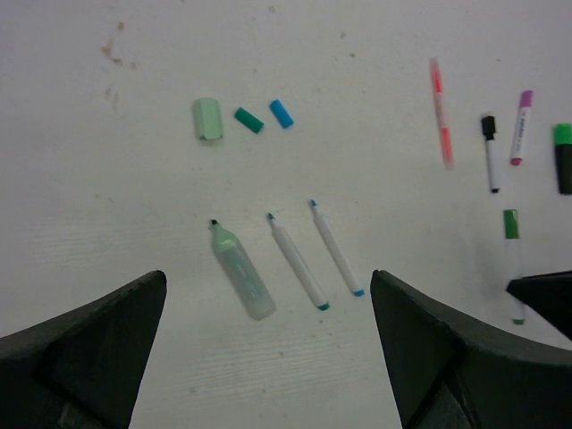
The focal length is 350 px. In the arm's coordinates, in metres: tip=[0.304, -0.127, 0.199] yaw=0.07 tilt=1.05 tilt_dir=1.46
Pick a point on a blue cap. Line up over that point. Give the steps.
Blue cap: pixel (282, 116)
Where the gripper would land: (218, 277)
Gap right in the picture ≈ 0.060 m
Gap up in the picture ≈ 0.168 m
Picture right, in the arm's axes = (cos(yaw), sin(yaw)) = (cos(0.07), sin(0.07)) = (0.998, 0.070)
Picture up, in the arm's axes = (-sin(yaw), cos(yaw)) = (-0.070, 0.998)
Move = gap right × picture right + gap up × picture up = 0.060 × (0.998, 0.070) + 0.168 × (-0.070, 0.998) = (0.048, 0.172) m
Target = tip + move = (0.304, -0.127) + (0.048, 0.172) = (0.352, 0.045) m
Length of the move = √(0.048² + 0.172²) = 0.179 m
Lined up before the move (within 0.02 m)? 0.179 ≥ 0.02, so no
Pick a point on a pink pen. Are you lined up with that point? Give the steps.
Pink pen: pixel (435, 73)
Where the gripper would land: (218, 277)
Gap right in the picture ≈ 0.271 m
Gap up in the picture ≈ 0.265 m
Picture right, in the arm's axes = (cos(yaw), sin(yaw)) = (cos(0.07), sin(0.07)) = (0.998, 0.070)
Picture up, in the arm's axes = (-sin(yaw), cos(yaw)) = (-0.070, 0.998)
Move = gap right × picture right + gap up × picture up = 0.271 × (0.998, 0.070) + 0.265 × (-0.070, 0.998) = (0.252, 0.283) m
Target = tip + move = (0.304, -0.127) + (0.252, 0.283) = (0.556, 0.156) m
Length of the move = √(0.252² + 0.283²) = 0.379 m
Lined up (within 0.02 m)? 0.379 ≥ 0.02, so no
